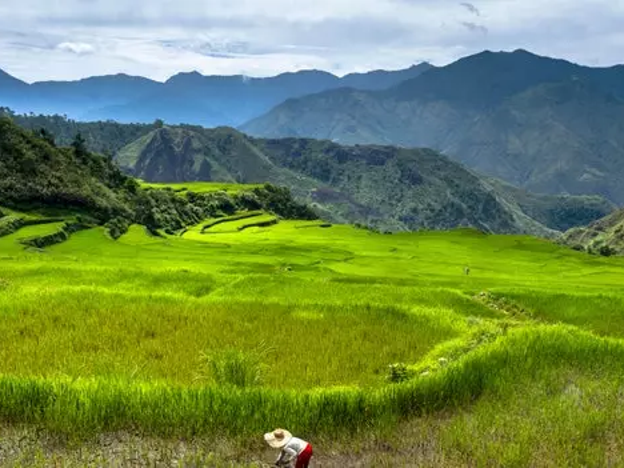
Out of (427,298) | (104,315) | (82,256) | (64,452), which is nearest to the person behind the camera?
(64,452)

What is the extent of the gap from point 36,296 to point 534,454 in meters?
18.3

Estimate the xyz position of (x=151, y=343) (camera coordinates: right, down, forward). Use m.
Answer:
(-4.44, 3.02, 16.92)

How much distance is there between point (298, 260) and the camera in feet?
193

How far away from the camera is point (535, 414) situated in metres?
11.5

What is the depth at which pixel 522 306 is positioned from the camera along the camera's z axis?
30.7 metres

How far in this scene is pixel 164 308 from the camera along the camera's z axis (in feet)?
69.8

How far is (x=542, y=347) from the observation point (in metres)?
15.5

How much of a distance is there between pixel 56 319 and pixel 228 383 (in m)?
9.52

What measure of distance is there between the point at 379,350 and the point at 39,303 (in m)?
11.9

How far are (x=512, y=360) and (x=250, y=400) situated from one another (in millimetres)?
6715

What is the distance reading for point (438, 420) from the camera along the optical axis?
1146cm

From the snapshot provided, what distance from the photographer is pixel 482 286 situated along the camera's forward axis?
41031mm

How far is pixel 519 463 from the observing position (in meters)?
9.53

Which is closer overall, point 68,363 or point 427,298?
point 68,363

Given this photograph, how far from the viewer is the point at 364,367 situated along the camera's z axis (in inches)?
620

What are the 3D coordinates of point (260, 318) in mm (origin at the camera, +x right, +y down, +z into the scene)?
(-1722, 2822, 20547)

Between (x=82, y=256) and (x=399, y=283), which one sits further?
(x=82, y=256)

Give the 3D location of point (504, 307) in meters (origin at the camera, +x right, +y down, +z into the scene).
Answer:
(9.69, 3.69, 30.78)

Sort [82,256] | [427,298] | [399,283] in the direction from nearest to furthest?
[427,298], [399,283], [82,256]

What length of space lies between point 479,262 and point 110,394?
57.4 meters

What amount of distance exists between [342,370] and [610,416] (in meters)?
6.21

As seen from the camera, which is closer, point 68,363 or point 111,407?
point 111,407
